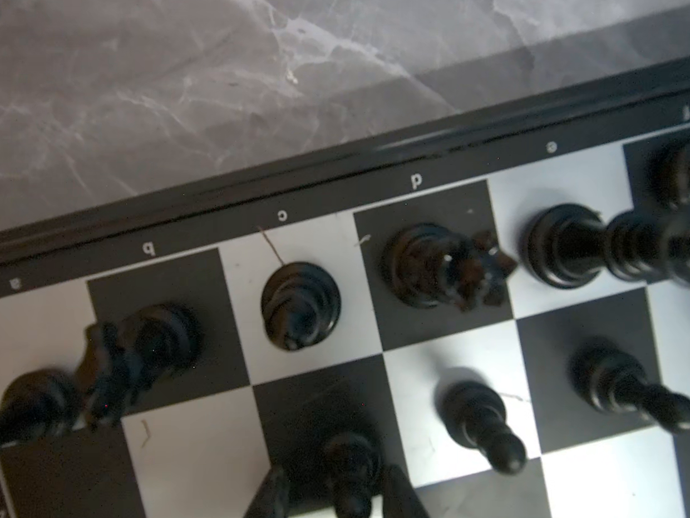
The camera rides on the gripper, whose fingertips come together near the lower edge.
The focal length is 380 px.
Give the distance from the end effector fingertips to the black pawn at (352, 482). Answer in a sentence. From the fingertips, the distance to the black pawn at (352, 482) comes to 0.5 inches.
